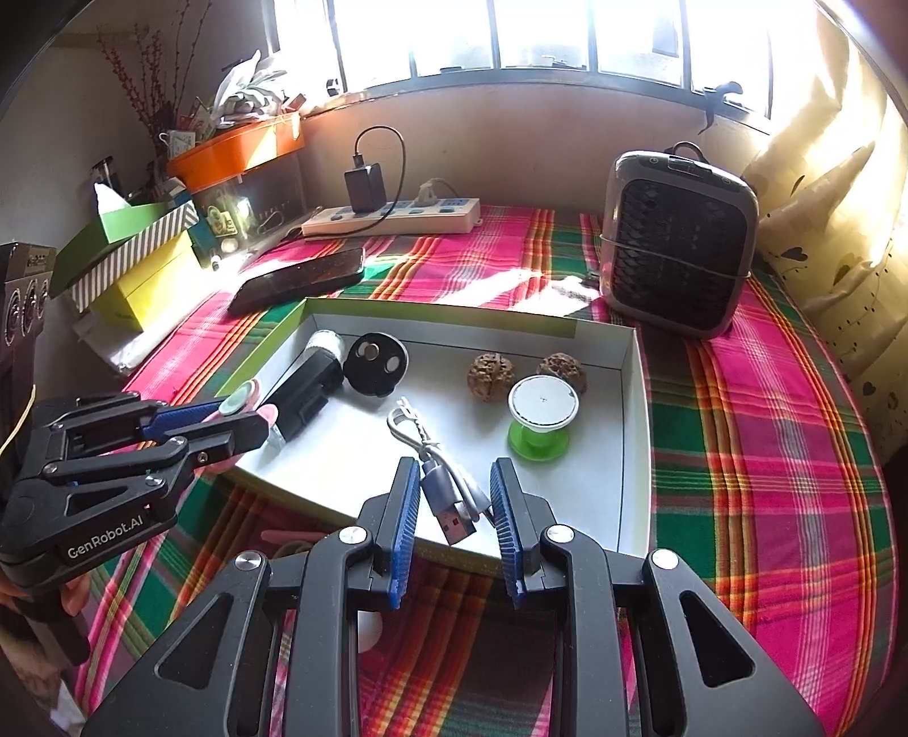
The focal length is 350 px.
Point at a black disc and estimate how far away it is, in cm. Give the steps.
Position in the image: (375, 361)
Opposite edges: (364, 395), (386, 334)
Size in the image = √((386 − 364)² + (395 − 334)²) = 65 px
Real size ≈ 4.1 cm
Depth = focal length × real size / size in the image = 350 × 4.1 / 65 = 22.1 cm
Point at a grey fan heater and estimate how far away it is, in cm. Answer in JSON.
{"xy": [677, 249], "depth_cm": 19.0}
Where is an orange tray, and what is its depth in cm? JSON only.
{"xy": [233, 149], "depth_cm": 37.3}
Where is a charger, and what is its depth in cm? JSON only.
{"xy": [364, 189], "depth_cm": 41.0}
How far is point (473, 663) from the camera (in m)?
0.11
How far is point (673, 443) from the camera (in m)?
0.17
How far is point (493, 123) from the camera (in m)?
0.41
